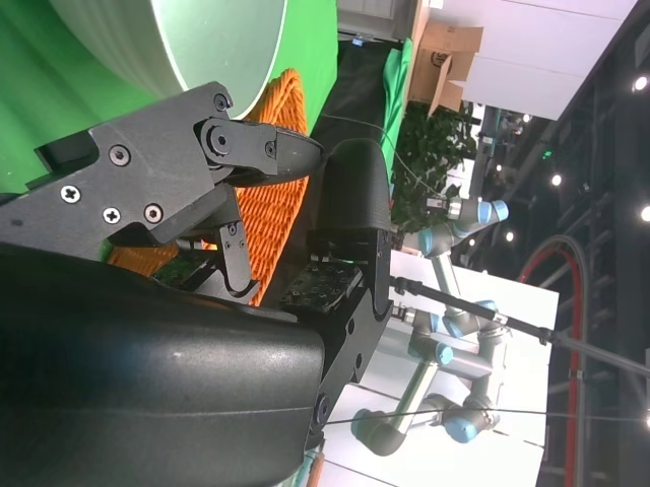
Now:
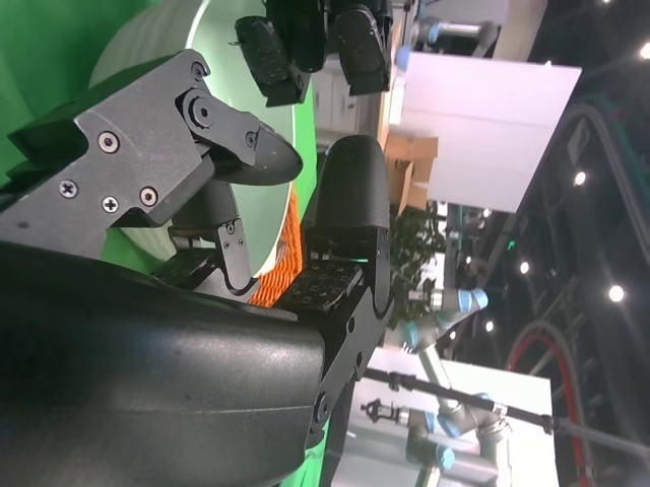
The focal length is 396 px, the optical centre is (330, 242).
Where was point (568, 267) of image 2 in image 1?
[603, 182]
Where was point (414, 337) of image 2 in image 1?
[429, 243]
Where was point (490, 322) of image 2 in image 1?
[510, 232]
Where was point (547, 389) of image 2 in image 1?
[555, 301]
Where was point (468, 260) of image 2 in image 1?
[499, 168]
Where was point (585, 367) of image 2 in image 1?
[598, 283]
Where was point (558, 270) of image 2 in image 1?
[591, 185]
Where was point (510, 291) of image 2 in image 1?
[537, 203]
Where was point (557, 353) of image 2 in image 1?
[573, 268]
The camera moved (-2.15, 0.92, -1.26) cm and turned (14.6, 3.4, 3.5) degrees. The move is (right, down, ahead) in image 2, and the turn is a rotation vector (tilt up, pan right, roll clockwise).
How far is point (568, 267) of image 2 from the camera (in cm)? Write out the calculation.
Same point in image 1: (603, 182)
Lens distortion: small
Without the rotation = (603, 182) rotated by (-14.6, -3.4, -3.5) degrees = (566, 269)
Shift in x = 566 - 568 = -2 px, too small to triangulate
Depth ≈ 417.3 cm
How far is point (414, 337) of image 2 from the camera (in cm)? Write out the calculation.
Same point in image 1: (429, 243)
Lens distortion: small
Without the rotation = (429, 243) rotated by (-14.6, -3.4, -3.5) degrees = (410, 340)
Shift in x = 410 - 414 = -4 px, too small to triangulate
Depth ≈ 163.7 cm
